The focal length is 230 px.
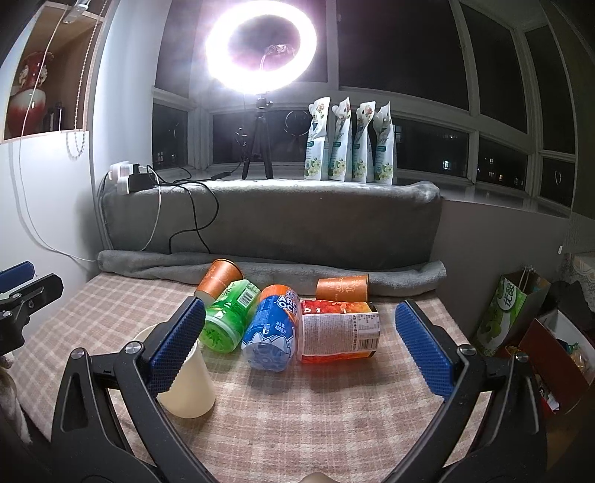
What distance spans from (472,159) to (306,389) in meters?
1.50

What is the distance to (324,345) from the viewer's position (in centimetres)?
24.0

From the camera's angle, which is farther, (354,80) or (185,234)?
(354,80)

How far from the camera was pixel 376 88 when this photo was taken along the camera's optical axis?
1.01 m

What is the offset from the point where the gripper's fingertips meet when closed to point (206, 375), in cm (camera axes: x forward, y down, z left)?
(6.7, 11.4, 9.9)

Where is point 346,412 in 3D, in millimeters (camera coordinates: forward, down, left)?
(197, 201, -54)

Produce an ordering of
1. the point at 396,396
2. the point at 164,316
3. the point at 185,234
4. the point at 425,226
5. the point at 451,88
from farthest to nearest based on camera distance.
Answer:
the point at 451,88, the point at 185,234, the point at 425,226, the point at 164,316, the point at 396,396

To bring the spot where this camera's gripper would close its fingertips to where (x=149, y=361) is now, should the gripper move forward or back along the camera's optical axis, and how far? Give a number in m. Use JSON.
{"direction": "back", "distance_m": 0.072}

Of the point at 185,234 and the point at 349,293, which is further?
the point at 185,234

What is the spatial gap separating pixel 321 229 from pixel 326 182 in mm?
96

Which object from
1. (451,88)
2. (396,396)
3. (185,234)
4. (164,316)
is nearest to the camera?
(396,396)

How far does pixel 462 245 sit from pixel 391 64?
3.638ft

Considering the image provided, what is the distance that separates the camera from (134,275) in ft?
1.45

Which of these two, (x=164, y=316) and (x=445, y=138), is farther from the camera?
(x=445, y=138)

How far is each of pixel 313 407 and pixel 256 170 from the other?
45.50 inches

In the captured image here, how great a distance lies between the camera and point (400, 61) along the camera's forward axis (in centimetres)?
93.1

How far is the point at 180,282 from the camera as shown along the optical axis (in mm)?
451

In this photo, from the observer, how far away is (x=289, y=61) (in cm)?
43.2

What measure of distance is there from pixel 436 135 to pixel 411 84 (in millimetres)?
335

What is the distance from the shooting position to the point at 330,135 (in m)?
0.58

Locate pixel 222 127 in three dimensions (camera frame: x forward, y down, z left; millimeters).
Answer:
(1138, -601, 426)

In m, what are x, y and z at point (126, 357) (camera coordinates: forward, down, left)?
(0.053, 0.042, 0.059)

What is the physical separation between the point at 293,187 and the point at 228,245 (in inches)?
7.24

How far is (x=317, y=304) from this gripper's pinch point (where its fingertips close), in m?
0.15

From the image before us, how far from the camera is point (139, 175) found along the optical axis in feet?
1.47

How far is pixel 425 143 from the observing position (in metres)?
1.10

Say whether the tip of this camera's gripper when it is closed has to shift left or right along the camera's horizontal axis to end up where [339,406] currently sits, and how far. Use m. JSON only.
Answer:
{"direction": "right", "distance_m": 0.046}
